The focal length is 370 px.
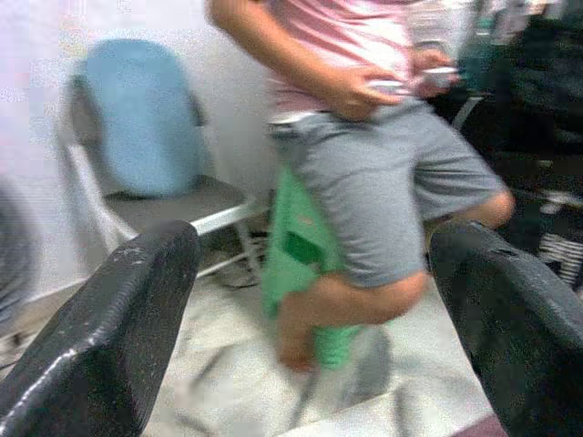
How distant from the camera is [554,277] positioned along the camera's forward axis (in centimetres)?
6.8

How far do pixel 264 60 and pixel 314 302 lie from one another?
0.509 m

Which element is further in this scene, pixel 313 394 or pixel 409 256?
pixel 313 394

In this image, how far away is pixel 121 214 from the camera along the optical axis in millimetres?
1025

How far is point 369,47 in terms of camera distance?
0.764 metres

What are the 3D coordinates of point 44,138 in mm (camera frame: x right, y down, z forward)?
(-685, -218, 1010)

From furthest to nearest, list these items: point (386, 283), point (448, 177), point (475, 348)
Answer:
1. point (448, 177)
2. point (386, 283)
3. point (475, 348)

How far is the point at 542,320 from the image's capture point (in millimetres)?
61

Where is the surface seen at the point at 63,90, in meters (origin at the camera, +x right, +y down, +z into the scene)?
(-0.628, -0.347, 1.002)

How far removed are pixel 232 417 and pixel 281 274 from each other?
1.265 ft

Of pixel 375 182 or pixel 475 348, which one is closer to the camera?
pixel 475 348

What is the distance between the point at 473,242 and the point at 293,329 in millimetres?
912

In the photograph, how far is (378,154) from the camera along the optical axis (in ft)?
2.480

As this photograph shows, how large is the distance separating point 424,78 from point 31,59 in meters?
0.971

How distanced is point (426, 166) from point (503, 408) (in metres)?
0.863

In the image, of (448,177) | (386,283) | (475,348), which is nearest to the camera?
(475,348)

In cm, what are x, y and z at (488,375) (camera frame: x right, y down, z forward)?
(3.9, 3.2, 7.5)

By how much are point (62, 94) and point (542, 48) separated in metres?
1.322

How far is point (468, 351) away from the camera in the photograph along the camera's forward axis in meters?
0.082

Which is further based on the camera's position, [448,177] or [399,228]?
[448,177]

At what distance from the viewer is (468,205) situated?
906 mm

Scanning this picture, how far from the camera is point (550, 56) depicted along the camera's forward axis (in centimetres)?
102.2

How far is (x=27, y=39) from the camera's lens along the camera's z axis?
2.999 feet
